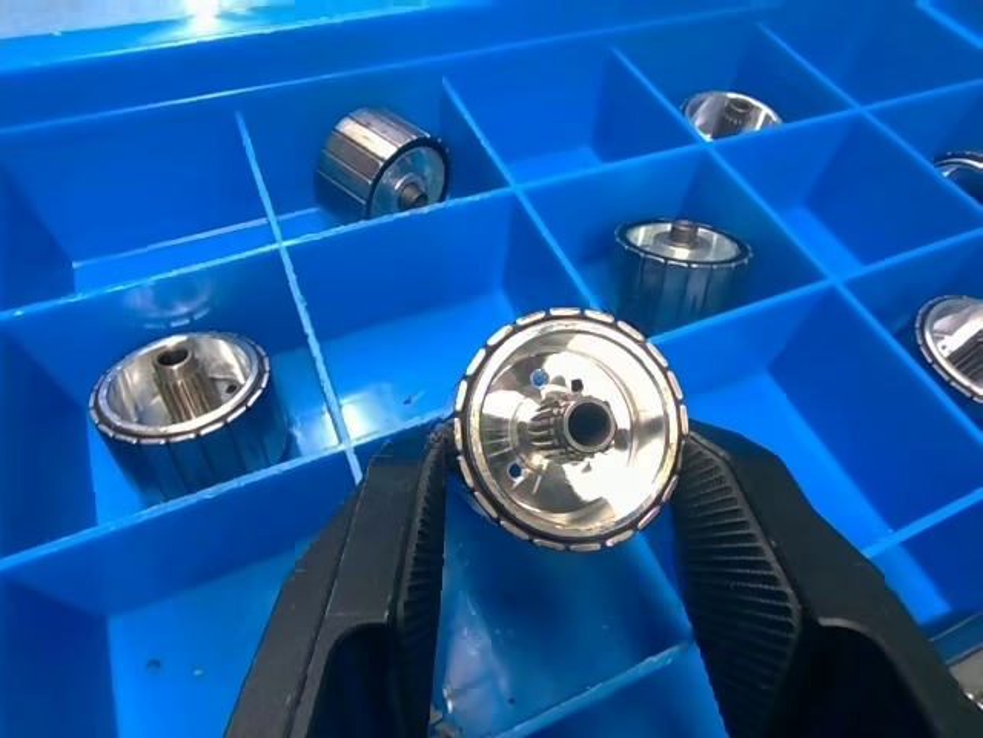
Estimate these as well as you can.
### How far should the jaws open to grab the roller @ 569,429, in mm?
34 millimeters

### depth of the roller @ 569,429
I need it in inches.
3.6 inches

